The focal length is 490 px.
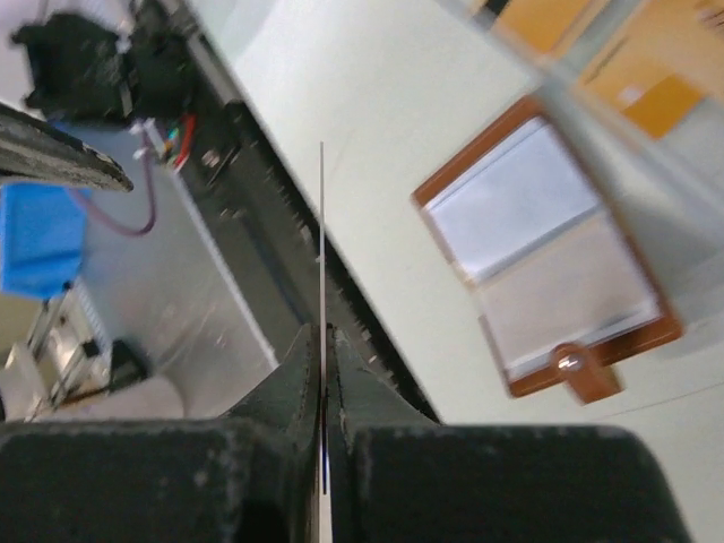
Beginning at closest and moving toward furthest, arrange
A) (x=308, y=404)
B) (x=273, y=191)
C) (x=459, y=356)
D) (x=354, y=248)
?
(x=308, y=404), (x=459, y=356), (x=354, y=248), (x=273, y=191)

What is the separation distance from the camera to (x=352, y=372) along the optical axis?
3.95 inches

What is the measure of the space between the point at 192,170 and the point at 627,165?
39.6 cm

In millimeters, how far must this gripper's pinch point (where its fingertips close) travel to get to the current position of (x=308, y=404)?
65

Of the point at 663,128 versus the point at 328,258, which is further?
the point at 328,258

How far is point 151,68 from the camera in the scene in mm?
428

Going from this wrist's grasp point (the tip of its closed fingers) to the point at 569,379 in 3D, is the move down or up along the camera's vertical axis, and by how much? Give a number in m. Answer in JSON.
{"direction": "down", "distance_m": 0.039}

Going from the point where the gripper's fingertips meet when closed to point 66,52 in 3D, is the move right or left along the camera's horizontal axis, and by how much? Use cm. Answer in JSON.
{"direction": "left", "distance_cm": 21.9}

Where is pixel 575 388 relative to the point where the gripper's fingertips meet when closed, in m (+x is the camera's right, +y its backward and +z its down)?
(0.125, -0.118, 0.045)

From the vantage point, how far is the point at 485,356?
13.73 inches

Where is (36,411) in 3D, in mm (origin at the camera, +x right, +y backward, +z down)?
(-597, -843, 257)

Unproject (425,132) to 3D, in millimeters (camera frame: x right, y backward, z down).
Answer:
(43, -340, -95)

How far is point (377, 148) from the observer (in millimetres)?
366

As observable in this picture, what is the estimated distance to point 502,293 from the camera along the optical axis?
0.32 meters

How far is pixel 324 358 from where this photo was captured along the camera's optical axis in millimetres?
110

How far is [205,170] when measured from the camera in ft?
1.59

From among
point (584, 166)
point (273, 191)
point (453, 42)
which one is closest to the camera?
point (584, 166)

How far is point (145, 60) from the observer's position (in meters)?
0.43

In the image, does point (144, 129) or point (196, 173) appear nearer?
point (196, 173)

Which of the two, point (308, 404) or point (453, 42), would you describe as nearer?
point (308, 404)

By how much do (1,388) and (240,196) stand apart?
0.75 metres

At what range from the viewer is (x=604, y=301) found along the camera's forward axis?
268 millimetres

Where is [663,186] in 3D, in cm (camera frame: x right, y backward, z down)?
(15.8, -26.6, -4.5)

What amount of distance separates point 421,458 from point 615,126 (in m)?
0.29

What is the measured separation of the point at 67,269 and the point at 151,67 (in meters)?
0.43

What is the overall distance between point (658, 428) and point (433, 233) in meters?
0.18

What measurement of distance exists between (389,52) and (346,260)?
0.16m
